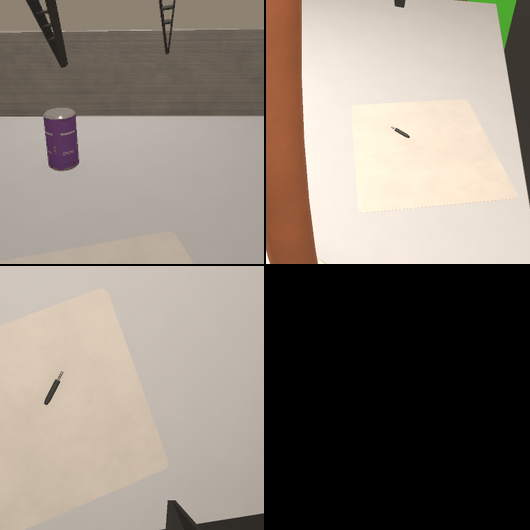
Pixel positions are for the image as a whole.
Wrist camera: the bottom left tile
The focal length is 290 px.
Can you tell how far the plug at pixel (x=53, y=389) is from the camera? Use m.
0.39 metres
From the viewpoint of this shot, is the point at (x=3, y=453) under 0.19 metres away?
no
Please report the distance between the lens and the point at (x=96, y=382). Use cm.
41 centimetres
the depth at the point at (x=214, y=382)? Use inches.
18 inches
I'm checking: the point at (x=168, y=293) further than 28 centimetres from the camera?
yes
